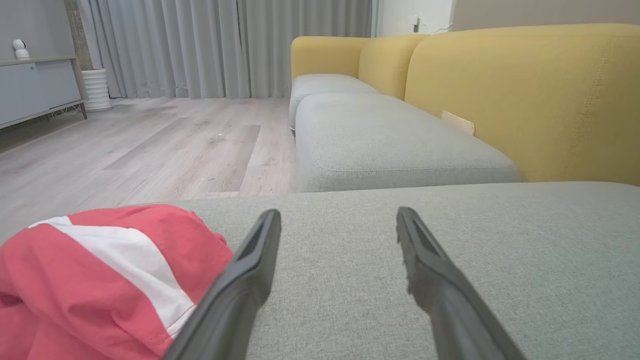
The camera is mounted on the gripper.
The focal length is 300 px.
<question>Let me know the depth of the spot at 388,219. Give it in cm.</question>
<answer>Somewhere near 39.9 cm.</answer>
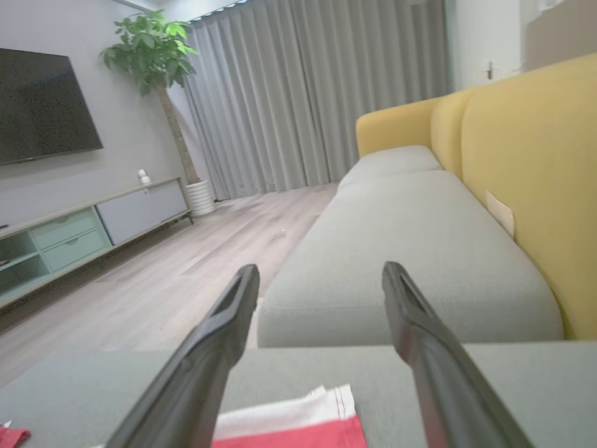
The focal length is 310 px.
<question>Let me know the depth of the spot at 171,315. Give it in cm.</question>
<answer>Somewhere near 141.3 cm.</answer>
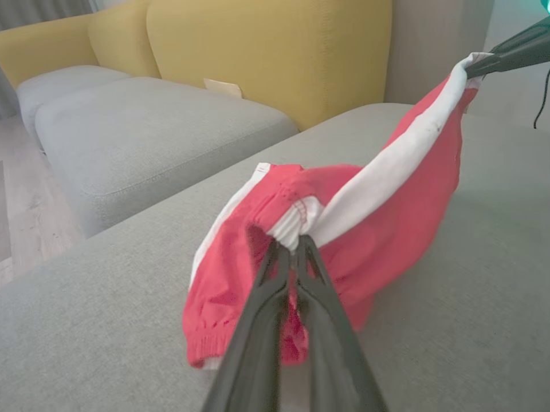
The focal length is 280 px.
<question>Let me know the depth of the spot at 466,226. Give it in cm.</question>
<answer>Somewhere near 29.4 cm.</answer>
